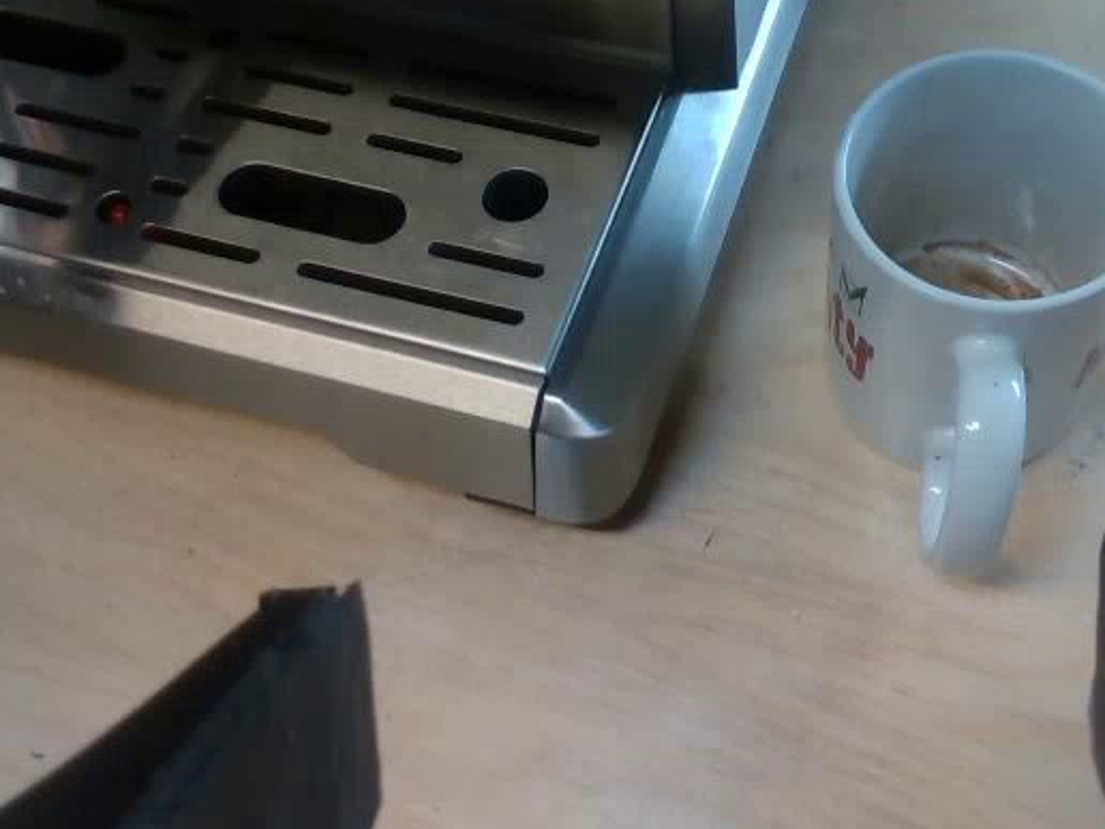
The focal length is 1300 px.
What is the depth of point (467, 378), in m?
0.345
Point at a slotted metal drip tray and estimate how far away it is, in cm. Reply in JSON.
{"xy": [373, 174], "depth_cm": 38.2}
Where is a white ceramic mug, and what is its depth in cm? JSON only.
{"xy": [981, 148], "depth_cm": 37.2}
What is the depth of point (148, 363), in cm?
38.5
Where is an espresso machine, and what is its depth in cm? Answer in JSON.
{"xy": [382, 112], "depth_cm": 39.4}
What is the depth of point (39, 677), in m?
0.368
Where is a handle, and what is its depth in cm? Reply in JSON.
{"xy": [973, 463], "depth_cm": 30.8}
